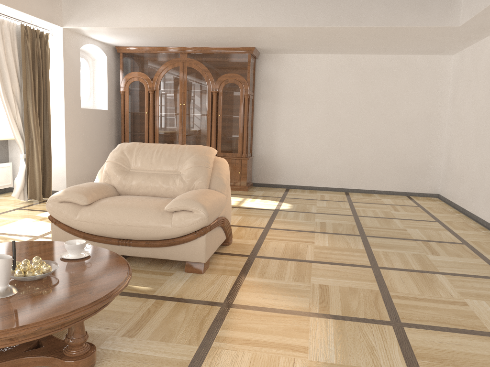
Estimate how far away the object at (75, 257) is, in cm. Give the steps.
Opposite edges: (60, 255), (90, 254)
Real span ≈ 15.4 cm
Apparent span = √((90 - 60)² + (255 - 254)²) = 30 px
Focal length ≈ 420 px
Depth = focal length × real span / apparent span = 420 × 15.4 / 30 = 215.6 cm
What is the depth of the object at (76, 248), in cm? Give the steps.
Opposite edges: (64, 244), (86, 244)
Real span ≈ 11.3 cm
Apparent span = 86 - 64 = 22 px
Depth = focal length × real span / apparent span = 420 × 11.3 / 22 = 215.7 cm
